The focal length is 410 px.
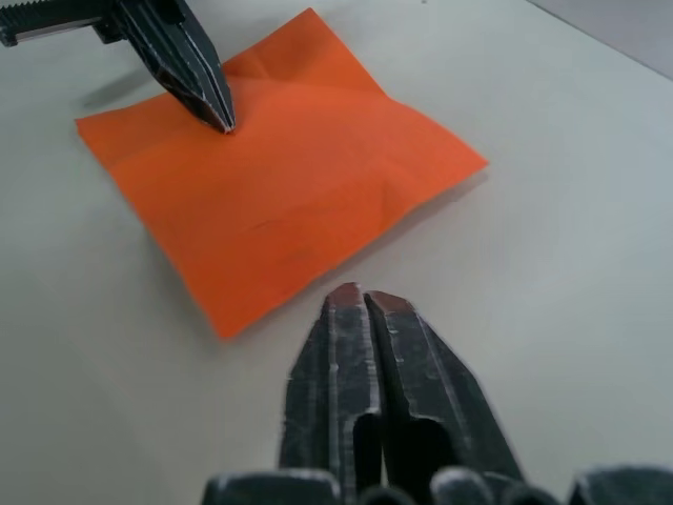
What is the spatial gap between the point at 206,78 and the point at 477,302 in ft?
0.487

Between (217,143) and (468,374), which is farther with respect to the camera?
(217,143)

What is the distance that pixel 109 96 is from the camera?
194mm

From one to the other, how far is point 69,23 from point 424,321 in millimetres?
201

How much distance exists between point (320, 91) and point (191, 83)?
5.9 cm

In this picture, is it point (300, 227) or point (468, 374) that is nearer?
point (468, 374)

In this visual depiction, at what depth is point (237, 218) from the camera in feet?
0.522

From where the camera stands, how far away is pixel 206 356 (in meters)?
0.135

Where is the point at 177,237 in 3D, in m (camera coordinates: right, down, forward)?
(-0.061, -0.005, 0.157)

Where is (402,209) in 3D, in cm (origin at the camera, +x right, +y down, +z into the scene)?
(2.6, -1.6, 16.2)

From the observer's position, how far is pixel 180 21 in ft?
0.600

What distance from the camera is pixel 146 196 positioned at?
168 millimetres

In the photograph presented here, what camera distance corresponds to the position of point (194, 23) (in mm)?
187

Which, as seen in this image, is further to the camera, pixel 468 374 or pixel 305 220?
pixel 305 220

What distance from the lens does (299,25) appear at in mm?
211

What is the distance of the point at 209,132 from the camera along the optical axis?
186 mm

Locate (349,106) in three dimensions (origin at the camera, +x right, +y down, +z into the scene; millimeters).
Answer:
(6, -67, 193)

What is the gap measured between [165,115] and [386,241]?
4.79 inches

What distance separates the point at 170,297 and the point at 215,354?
2.7 cm

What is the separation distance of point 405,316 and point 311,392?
0.024m

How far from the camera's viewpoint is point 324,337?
0.072 meters
